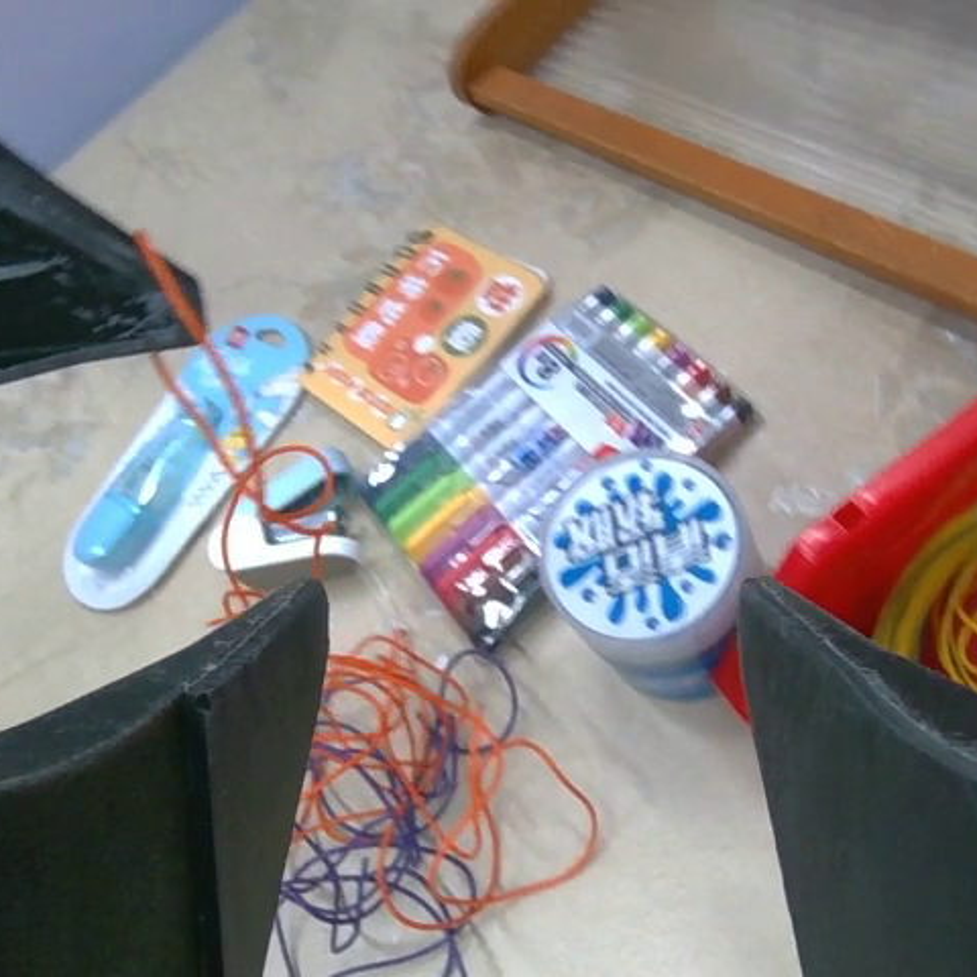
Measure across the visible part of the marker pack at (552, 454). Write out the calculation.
Actual size ≈ 14.0 cm
Endpoints: (420, 568), (681, 344)
Size in pixels = √((681 − 420)² + (568 − 344)²) = 344 px
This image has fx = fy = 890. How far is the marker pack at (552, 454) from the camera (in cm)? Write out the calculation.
Depth = focal length × actual size ÷ size in pixels = 890 × 14.0 ÷ 344 = 36.2 cm
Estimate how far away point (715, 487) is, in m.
0.26
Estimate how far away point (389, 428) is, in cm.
39.2
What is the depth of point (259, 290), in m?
0.47
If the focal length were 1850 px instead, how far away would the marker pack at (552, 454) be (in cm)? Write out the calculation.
Depth = focal length × actual size ÷ size in pixels = 1850 × 14.0 ÷ 344 = 75.3 cm
